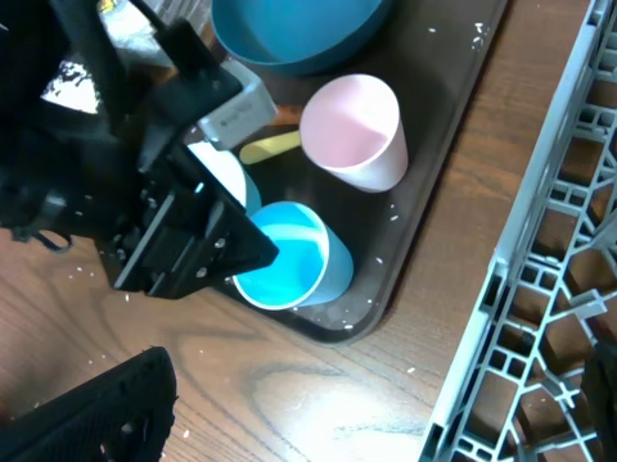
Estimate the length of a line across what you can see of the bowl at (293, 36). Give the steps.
Physical span ~ 15.7 cm
Edge pixels: (217, 37), (372, 37)
Span in pixels = 372 - 217 = 155 px
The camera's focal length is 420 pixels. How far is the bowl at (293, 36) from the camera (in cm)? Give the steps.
Distance from the camera = focal length * physical span / span in pixels = 420 * 15.7 / 155 = 42.5 cm
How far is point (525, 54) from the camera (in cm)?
36.9
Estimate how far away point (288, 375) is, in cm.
36.0
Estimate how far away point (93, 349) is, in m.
0.428
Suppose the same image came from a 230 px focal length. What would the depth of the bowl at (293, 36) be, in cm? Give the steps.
Distance from the camera = focal length * physical span / span in pixels = 230 * 15.7 / 155 = 23.3 cm
